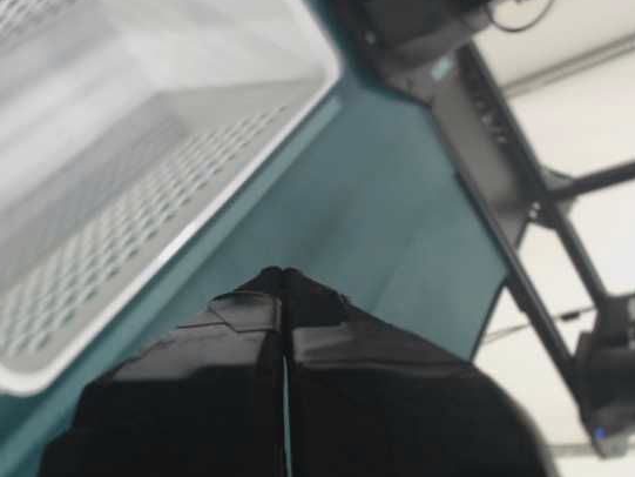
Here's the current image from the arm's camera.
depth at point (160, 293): 46.7 cm
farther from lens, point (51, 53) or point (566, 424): point (566, 424)
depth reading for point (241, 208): 53.9 cm
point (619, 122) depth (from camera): 137.6 cm
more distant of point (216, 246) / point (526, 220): point (526, 220)
